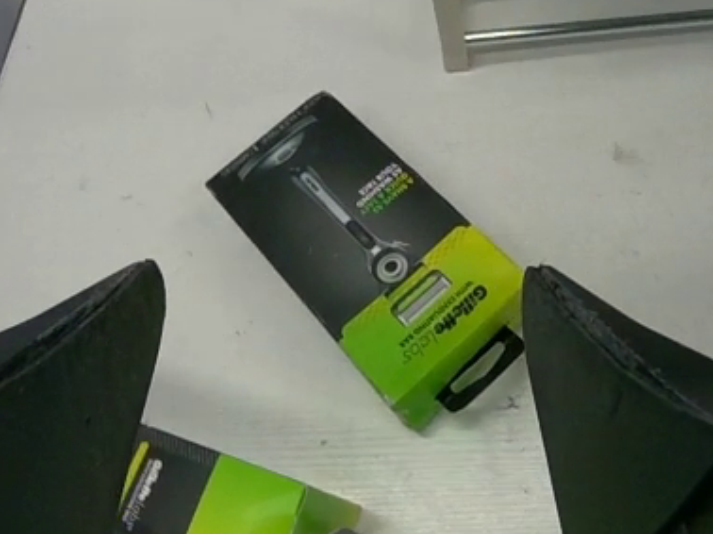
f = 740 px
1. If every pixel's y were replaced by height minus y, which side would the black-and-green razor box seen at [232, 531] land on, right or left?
left
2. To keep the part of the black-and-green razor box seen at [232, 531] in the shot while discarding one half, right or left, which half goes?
right
